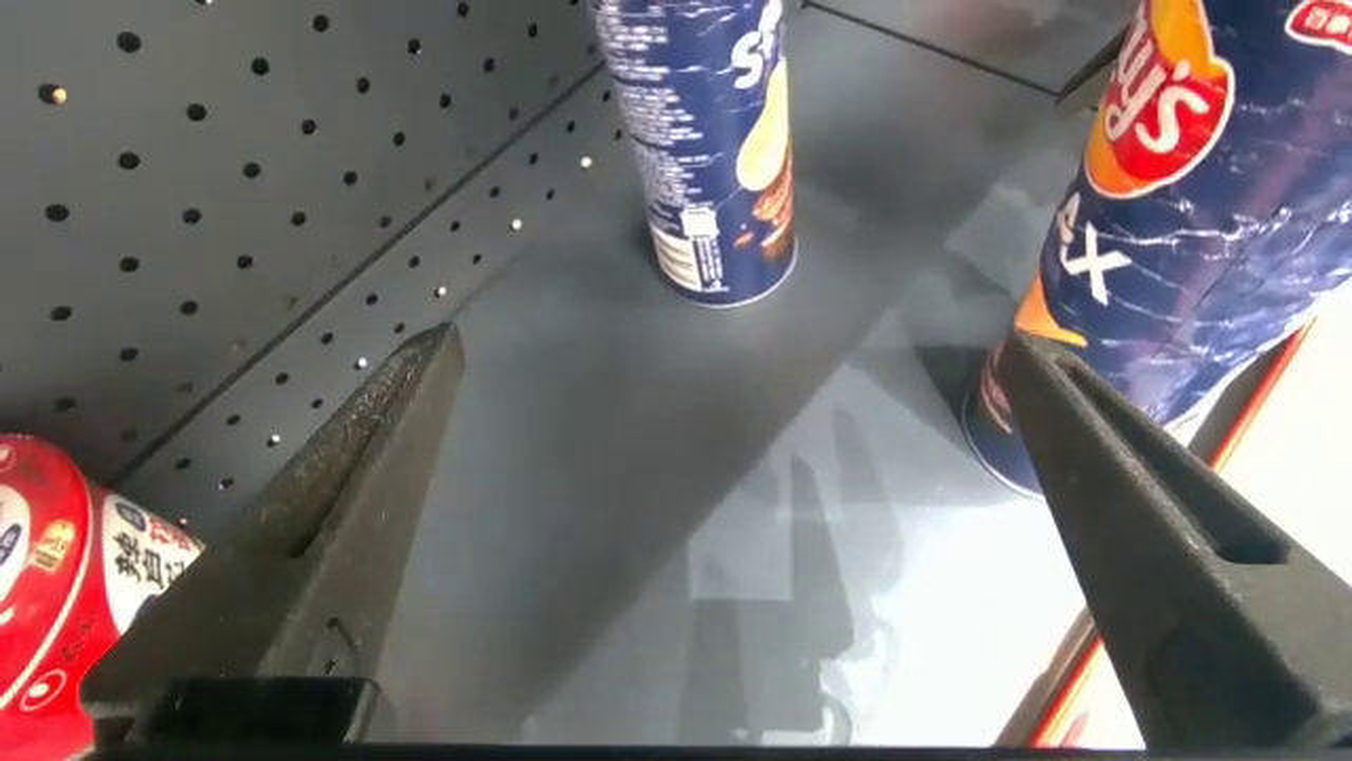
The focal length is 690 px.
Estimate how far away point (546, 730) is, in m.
0.236
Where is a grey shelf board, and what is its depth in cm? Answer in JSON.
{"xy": [729, 561], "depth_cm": 25.6}
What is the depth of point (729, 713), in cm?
23.1
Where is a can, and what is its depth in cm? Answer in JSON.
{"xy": [691, 49], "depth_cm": 20.0}
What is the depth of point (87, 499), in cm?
20.5
